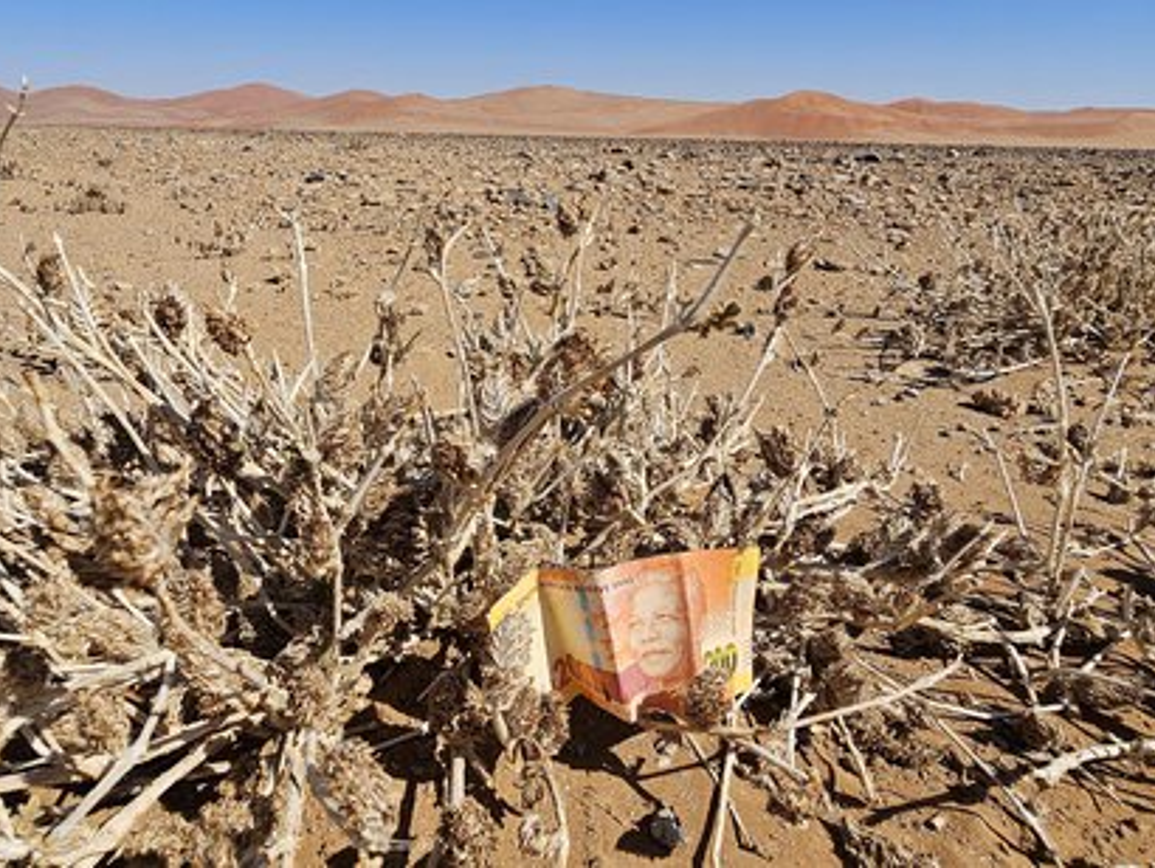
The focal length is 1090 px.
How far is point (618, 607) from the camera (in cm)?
50.4
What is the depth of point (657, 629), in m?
0.515
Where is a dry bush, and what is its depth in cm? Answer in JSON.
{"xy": [1094, 291], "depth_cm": 131.5}
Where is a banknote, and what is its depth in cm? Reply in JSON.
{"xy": [635, 629], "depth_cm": 51.1}
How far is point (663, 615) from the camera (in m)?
0.514
